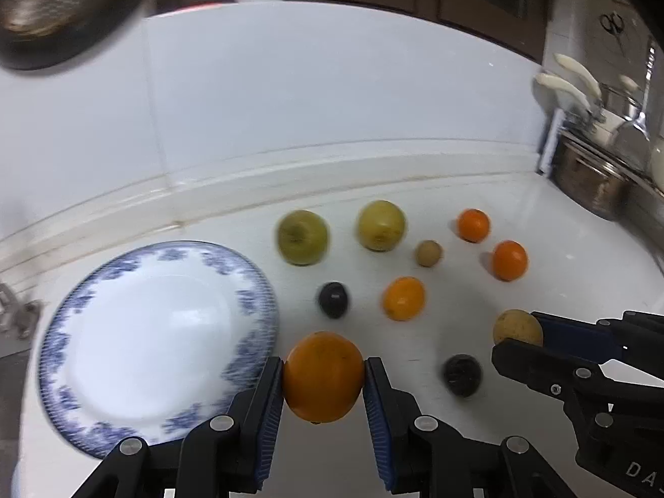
1. Pushing it away from the image centre, which direction does the blue-patterned plate at pixel [90, 328] go: right or left?
Left
2. Hit the blue-patterned plate at pixel [90, 328] sideways toward the nearest side edge of the frame. Which way is that, right or left?
Left
3. In this photo, which way should my eyes move to go from the orange at pixel [323, 377] to the dark fruit at pixel [463, 373], right or left?
Right
4. Which way, left or right, is the correct direction to pan the camera to centre the dark fruit at pixel [463, 373]?
Right
